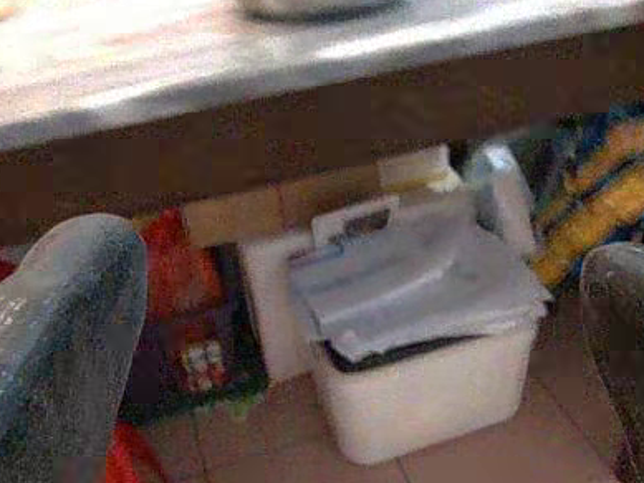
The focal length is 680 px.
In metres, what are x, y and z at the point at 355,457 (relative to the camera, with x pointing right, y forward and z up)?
(0.049, 1.002, -0.319)

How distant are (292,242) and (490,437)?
1.387 ft

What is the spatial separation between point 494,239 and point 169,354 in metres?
0.537

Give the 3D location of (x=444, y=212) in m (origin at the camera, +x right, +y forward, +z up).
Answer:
(0.193, 1.053, 0.046)

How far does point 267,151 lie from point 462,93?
14.3cm

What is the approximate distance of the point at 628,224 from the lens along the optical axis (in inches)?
37.60

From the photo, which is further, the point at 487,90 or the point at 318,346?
the point at 318,346

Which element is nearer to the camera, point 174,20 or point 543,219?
point 174,20

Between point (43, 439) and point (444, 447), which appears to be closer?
point (43, 439)

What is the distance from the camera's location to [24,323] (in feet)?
0.224

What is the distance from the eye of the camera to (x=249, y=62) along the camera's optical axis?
402mm

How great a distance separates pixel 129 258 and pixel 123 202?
0.345m

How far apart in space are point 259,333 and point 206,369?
106 millimetres

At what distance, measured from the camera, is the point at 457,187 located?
1.089 m

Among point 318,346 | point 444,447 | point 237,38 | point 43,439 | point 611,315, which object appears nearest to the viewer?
point 43,439

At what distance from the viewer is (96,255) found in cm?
8.3

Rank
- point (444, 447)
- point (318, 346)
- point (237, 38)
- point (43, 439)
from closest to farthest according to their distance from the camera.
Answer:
point (43, 439), point (237, 38), point (318, 346), point (444, 447)

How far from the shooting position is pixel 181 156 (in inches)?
16.33

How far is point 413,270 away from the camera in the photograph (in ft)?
3.076

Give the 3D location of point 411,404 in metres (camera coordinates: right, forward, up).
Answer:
(0.126, 0.954, -0.230)

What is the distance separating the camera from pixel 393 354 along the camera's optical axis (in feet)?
2.944

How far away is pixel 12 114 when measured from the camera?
0.362 meters

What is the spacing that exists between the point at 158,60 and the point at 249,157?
0.084 m
